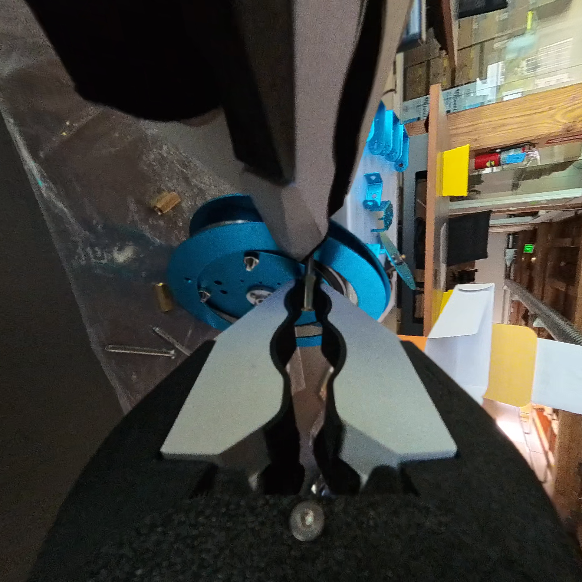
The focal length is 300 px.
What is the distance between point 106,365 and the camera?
15.3 centimetres

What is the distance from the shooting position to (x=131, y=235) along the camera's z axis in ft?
0.543

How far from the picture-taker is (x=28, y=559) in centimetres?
12.4

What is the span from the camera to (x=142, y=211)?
0.560ft

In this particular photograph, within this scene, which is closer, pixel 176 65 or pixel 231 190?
pixel 176 65

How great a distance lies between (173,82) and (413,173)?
4.511ft

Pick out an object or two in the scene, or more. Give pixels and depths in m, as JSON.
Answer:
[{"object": "thin metal screw", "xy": [308, 292], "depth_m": 0.127}]

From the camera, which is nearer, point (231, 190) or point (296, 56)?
point (296, 56)

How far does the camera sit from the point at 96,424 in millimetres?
148

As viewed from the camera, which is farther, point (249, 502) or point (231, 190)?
point (231, 190)

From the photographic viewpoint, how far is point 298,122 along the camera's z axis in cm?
6.2

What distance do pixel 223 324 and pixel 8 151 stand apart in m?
0.117

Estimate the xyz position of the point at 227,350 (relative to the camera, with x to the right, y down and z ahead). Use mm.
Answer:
(-19, 19, 92)

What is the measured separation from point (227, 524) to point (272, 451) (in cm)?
2.4

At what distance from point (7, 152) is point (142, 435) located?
12.6cm

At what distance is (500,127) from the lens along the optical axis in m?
2.102

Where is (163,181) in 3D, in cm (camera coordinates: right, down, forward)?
(-7.1, -6.0, 18.1)

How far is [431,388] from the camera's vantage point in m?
0.074
